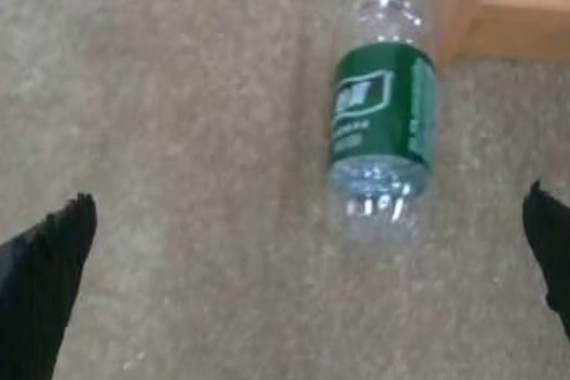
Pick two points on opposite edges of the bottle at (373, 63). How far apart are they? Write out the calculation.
Physical span ~ 5.8 cm
Edges: (339, 61), (434, 68)
Span in the image = sqrt((434 - 339)**2 + (68 - 61)**2) = 95 px
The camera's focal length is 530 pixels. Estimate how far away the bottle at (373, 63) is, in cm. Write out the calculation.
Depth = focal length * physical span / span in the image = 530 * 5.8 / 95 = 32.4 cm
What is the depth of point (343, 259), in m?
0.354
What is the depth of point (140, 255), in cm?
35.6
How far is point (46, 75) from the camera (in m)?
0.379
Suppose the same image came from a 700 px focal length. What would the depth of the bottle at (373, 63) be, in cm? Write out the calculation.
Depth = focal length * physical span / span in the image = 700 * 5.8 / 95 = 42.7 cm
